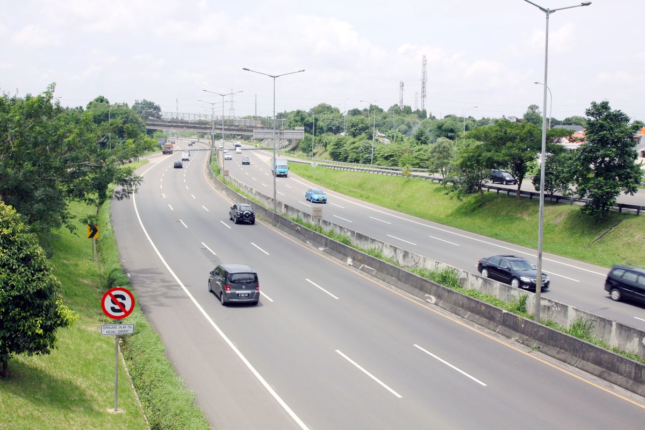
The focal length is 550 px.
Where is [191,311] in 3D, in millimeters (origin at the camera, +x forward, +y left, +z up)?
(20672, 4959, -3655)

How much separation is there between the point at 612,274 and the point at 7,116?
85.3 ft

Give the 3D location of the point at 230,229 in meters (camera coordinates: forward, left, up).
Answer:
(39.12, 6.57, -1.06)

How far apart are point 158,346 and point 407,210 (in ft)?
127

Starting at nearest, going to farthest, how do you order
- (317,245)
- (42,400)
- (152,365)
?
(42,400), (152,365), (317,245)

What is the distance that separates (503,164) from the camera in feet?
153

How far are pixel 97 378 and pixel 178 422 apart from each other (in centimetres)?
358

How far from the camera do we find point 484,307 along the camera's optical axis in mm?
19750

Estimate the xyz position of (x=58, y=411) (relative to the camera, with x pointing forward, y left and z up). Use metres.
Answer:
(11.04, 5.34, -3.99)

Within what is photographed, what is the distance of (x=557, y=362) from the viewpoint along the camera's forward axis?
16.3m

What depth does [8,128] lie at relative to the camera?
2077cm

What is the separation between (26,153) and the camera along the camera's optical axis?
826 inches

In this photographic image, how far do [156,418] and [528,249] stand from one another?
2980 cm

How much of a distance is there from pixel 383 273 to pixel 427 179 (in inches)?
1526

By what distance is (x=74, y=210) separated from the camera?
44.0m

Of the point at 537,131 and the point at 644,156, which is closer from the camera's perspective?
the point at 537,131

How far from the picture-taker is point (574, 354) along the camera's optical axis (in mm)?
16109

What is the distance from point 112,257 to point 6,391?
18387mm

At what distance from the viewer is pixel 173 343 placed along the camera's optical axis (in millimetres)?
17234

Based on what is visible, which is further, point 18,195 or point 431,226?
point 431,226

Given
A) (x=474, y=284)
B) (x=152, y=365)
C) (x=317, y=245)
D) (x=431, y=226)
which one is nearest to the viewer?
(x=152, y=365)

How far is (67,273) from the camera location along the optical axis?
24.1m

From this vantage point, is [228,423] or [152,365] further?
[152,365]
